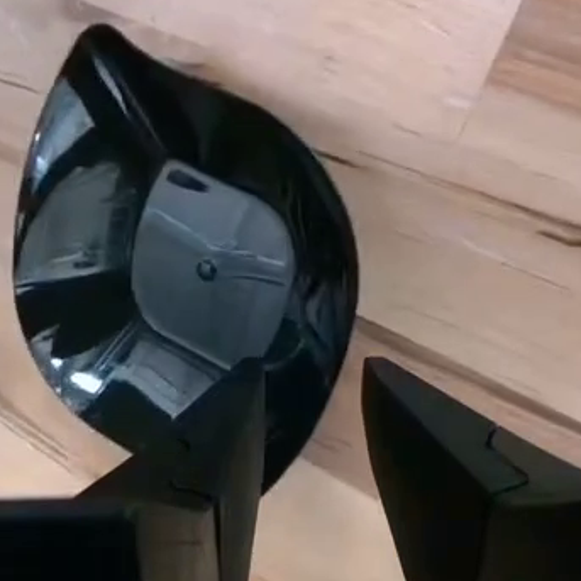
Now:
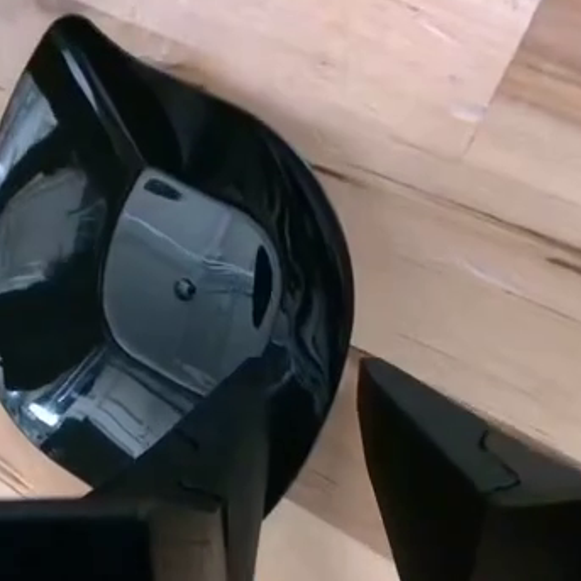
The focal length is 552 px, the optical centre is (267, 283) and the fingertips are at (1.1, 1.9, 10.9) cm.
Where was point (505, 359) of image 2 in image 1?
[500, 326]
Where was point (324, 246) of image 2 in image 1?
[333, 227]
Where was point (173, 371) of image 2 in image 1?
[199, 346]
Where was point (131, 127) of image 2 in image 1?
[154, 124]
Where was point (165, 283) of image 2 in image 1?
[188, 265]
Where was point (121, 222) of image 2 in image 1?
[145, 212]
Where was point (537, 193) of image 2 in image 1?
[527, 172]
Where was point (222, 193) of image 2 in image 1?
[239, 182]
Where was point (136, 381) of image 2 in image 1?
[168, 352]
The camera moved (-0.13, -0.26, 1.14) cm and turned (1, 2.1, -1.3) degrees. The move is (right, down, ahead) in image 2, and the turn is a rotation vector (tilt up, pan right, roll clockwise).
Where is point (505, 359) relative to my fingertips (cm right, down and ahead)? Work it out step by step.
In image 1: (500, 326)
Lens distortion: small
With the camera's turn undone = (500, 326) rotated by (-1, -2.1, 1.3) degrees = (476, 340)
Disparity in x = 476 − 505 = -29 px
Pixels from centre = 476 − 267 = 209 px
Depth = (focal length × move right − pixels from centre × move ahead) / disparity = (552 × (-0.13) − 209 × 1.14) / (-29) = (-71.76 − 238.26) / (-29) = -310.02 / (-29) = 10.7 cm
Right of the camera = (x − centre x) × depth / focal length = (505 − 267) × 10.7 / 552 = 4.6 cm
Down from the camera = (y − centre y) × depth / focal length = (359 − 283) × 10.7 / 552 = 1.5 cm
From the fingertips = (right, down, depth) − fingertips = (4.6, 1.5, 10.7) − (1.1, 1.9, 10.9) = (3.5, -0.4, -0.2) cm
Between the fingers? maybe
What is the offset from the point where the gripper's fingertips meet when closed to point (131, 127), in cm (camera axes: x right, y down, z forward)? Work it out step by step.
In image 1: (154, 124)
Lens distortion: small
With the camera's turn undone = (154, 124) rotated by (-1, -2.1, 1.3) degrees = (137, 130)
Disparity in x = 137 − 131 = 6 px, too small to triangulate
Estimated depth ≈ 10.1 cm
Right of the camera = (x − centre x) × depth / focal length = (131 − 267) × 10.1 / 552 = -2.5 cm
Down from the camera = (y − centre y) × depth / focal length = (127 − 283) × 10.1 / 552 = -2.9 cm
From the fingertips = (right, down, depth) − fingertips = (-2.5, -2.9, 10.1) − (1.1, 1.9, 10.9) = (-3.6, -4.8, -0.8) cm
Between the fingers? no
